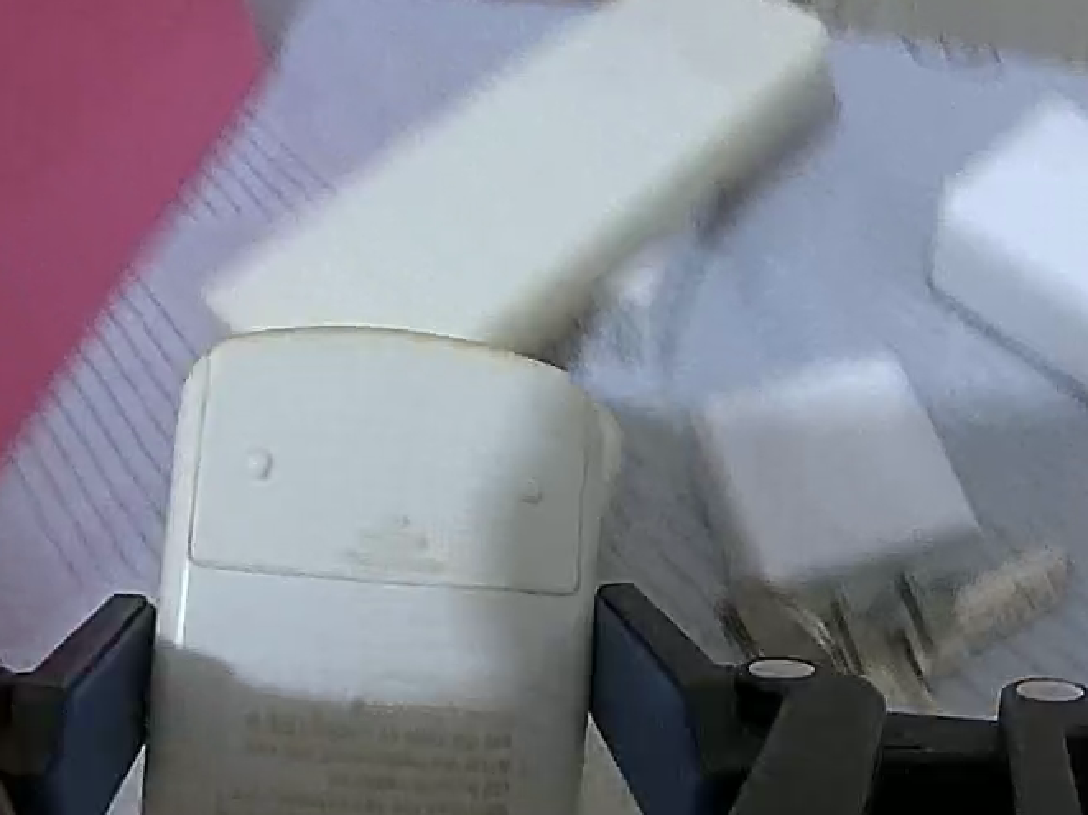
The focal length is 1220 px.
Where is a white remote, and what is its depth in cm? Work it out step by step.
Position in the image: (387, 511)
Endpoints: (159, 630), (587, 676)
Span in pixels = √((587 - 159)² + (676 - 630)²) = 430 px
Actual span ≈ 4.5 cm
Distance from the camera = focal length × actual span / span in pixels = 1220 × 4.5 / 430 = 12.8 cm
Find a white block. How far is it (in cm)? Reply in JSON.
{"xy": [827, 466], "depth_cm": 19.9}
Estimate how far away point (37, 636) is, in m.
0.239
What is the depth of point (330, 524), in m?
0.124
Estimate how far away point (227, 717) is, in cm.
12.1
